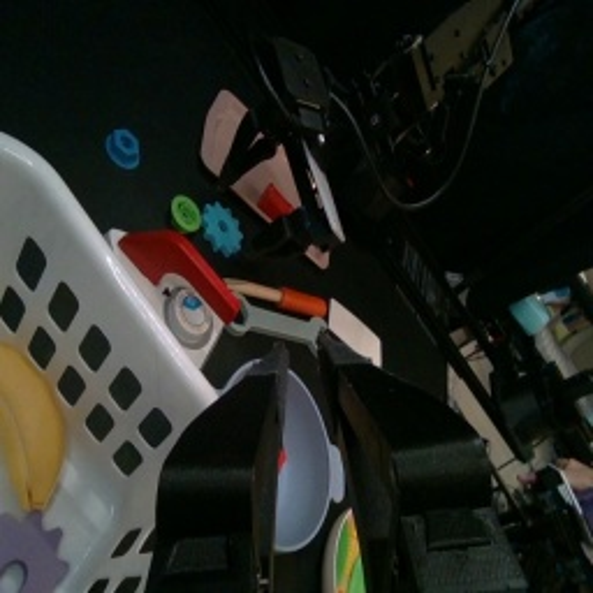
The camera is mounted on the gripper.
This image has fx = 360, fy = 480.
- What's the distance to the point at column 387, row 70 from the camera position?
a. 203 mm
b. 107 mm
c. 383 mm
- c
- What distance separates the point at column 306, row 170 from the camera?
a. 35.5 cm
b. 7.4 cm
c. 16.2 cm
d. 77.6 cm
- a
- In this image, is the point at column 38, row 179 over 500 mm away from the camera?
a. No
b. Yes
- a
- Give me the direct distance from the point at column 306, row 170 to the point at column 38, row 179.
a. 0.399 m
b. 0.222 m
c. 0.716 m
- b
